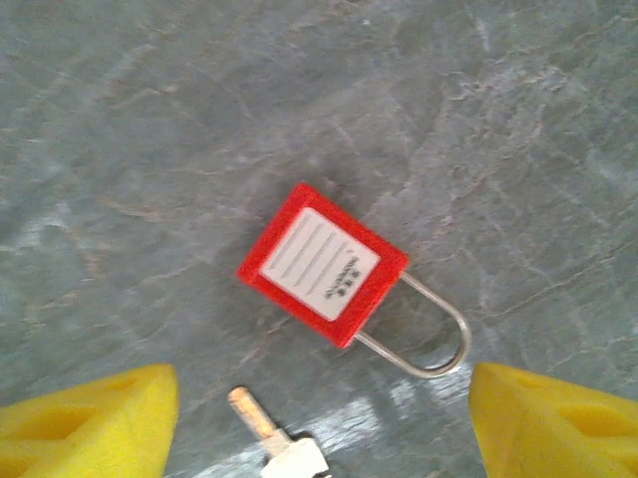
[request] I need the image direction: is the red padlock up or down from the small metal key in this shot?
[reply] up
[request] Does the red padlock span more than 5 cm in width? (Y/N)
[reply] N.
